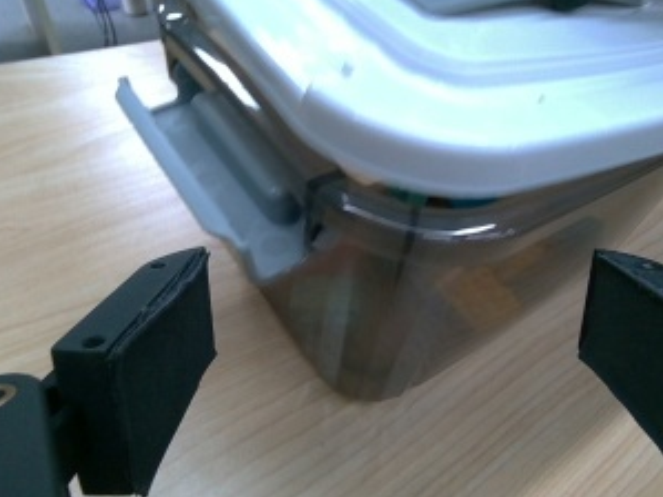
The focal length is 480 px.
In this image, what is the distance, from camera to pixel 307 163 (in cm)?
11.8

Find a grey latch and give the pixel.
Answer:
(207,183)

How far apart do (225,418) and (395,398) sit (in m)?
0.074

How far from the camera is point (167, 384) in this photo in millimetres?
81

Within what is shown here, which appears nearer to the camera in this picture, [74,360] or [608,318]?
[74,360]

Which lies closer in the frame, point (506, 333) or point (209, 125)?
point (209, 125)

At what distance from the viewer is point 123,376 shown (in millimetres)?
67

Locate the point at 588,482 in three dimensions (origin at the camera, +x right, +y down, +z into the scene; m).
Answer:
(0.108, 0.098, 0.196)

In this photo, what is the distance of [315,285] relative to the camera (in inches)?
6.48

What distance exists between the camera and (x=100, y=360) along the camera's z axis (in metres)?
0.065

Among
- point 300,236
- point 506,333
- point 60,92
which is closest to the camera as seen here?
point 300,236

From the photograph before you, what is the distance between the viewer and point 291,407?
208mm

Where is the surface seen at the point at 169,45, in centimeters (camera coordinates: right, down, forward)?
(-5.4, -6.8, 16.4)

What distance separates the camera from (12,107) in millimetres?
337

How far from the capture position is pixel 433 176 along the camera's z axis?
98mm

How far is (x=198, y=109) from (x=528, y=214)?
110 mm

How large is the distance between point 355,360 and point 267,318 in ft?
0.232

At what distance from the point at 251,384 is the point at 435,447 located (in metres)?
0.083
